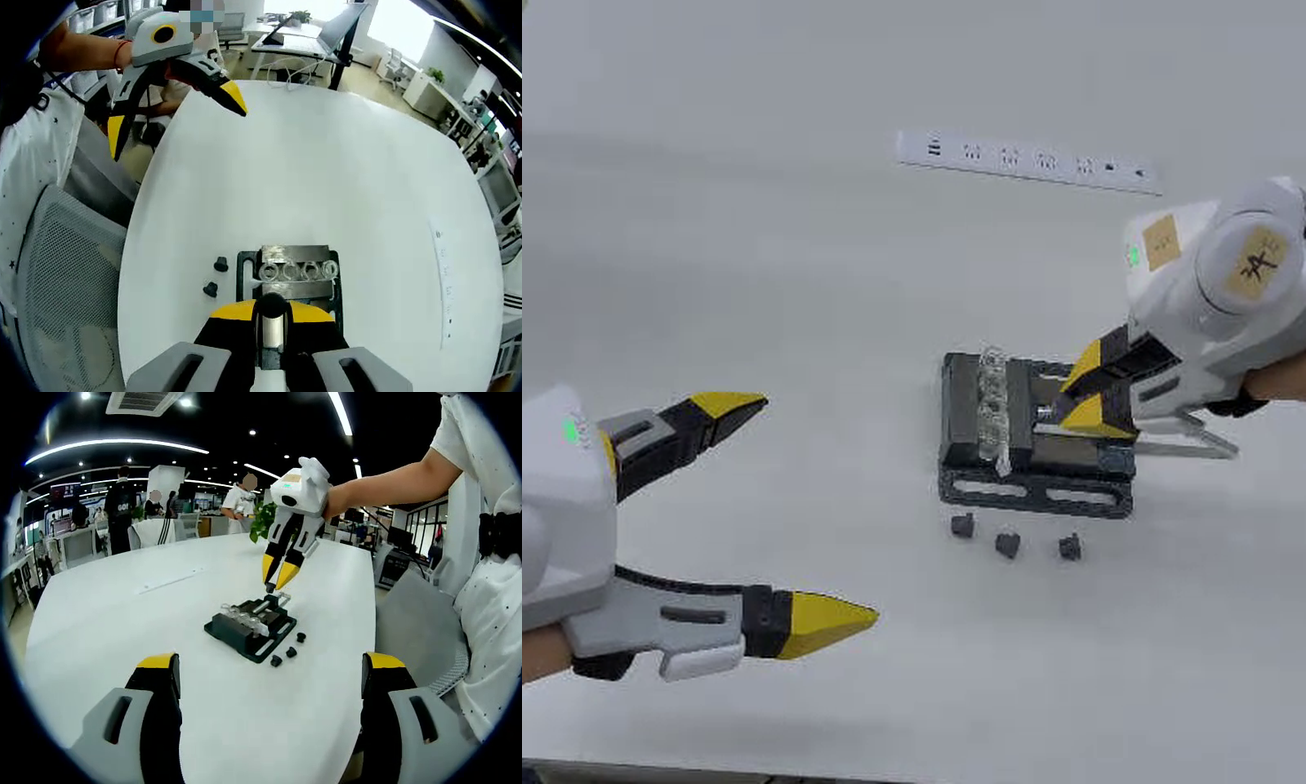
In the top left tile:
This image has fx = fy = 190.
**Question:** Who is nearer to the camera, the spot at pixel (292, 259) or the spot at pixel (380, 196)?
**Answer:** The spot at pixel (292, 259).

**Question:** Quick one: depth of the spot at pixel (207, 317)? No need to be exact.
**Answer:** ~0.19 m.

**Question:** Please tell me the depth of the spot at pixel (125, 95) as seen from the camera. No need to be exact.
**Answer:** ~0.14 m.

